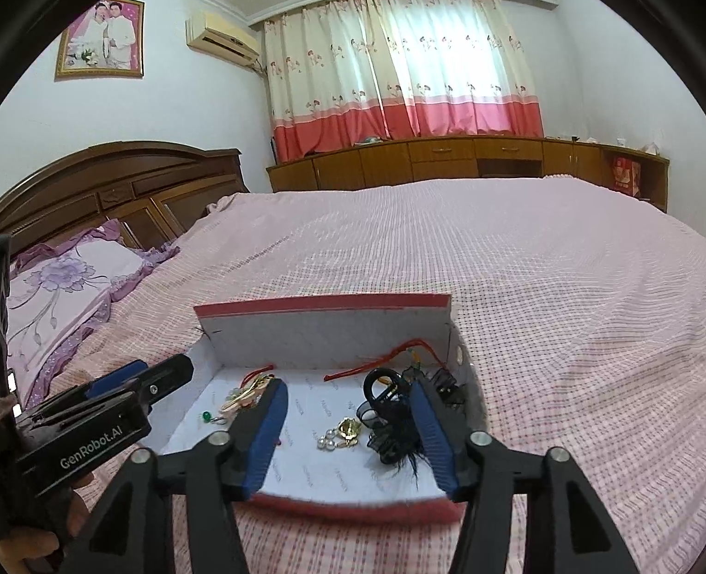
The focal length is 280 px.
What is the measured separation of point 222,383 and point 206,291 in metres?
0.325

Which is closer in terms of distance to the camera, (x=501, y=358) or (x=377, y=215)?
(x=501, y=358)

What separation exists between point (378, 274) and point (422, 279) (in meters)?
0.074

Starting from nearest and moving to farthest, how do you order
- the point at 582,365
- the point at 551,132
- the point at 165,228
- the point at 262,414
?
the point at 262,414, the point at 582,365, the point at 165,228, the point at 551,132

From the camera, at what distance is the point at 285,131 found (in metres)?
2.160

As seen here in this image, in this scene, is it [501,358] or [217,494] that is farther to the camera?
[501,358]

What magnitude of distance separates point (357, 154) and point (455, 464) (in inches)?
88.24

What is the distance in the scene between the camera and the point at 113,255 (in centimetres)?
62.1

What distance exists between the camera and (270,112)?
215.8cm

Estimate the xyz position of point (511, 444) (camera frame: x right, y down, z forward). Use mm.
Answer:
(118, 112, 160)

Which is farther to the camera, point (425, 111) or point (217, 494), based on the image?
point (425, 111)

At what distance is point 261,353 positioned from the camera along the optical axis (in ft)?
0.977

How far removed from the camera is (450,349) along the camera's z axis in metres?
0.238

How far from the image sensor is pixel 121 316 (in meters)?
0.458

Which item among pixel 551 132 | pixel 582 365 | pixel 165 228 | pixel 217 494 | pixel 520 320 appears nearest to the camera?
pixel 217 494

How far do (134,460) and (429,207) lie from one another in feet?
2.695

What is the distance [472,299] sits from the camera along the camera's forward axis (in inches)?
13.28

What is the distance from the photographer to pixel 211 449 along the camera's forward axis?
64mm

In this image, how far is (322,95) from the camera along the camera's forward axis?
2043mm

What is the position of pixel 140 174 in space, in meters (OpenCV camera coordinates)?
(-0.935, -0.527, 0.925)

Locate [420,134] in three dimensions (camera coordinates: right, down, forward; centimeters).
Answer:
(58.1, -132.7, 214.0)

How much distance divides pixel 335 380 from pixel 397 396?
0.093m

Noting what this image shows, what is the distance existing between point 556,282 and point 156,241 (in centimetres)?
120.4
